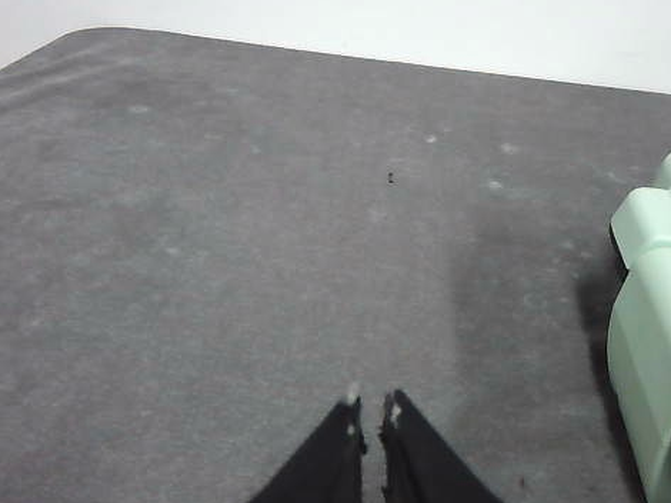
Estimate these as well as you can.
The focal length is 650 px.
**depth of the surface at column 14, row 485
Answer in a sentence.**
Seen from the camera, the surface at column 14, row 485 lies at a depth of 23.9 cm.

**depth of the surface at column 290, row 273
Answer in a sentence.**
Seen from the camera, the surface at column 290, row 273 lies at a depth of 35.5 cm.

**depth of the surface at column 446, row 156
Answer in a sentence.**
Seen from the camera, the surface at column 446, row 156 lies at a depth of 49.7 cm.

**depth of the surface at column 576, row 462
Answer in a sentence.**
Seen from the camera, the surface at column 576, row 462 lies at a depth of 25.8 cm.

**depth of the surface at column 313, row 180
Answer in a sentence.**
Seen from the camera, the surface at column 313, row 180 lies at a depth of 44.8 cm.

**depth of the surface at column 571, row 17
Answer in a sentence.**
Seen from the camera, the surface at column 571, row 17 lies at a depth of 63.5 cm.

